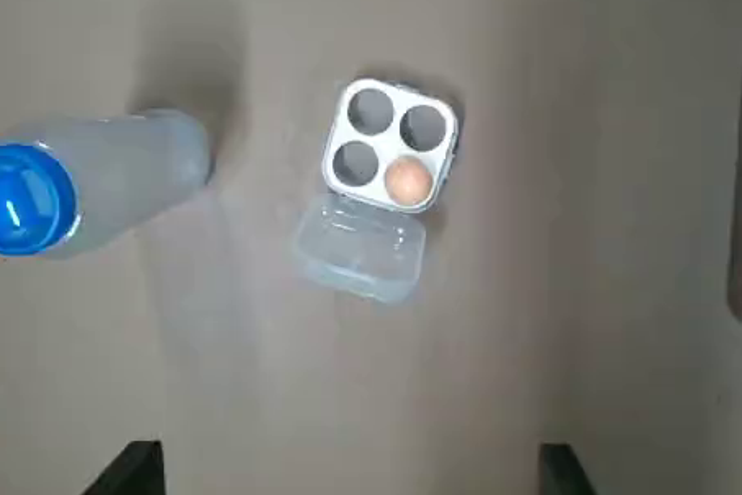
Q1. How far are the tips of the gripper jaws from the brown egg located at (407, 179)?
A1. 39.8 centimeters

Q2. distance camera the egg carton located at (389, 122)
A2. 56.0 centimeters

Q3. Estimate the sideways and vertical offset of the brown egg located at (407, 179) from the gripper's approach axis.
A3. right: 1.6 centimeters, up: 5.8 centimeters

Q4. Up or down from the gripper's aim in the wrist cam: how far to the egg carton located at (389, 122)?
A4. up: 10.8 centimeters

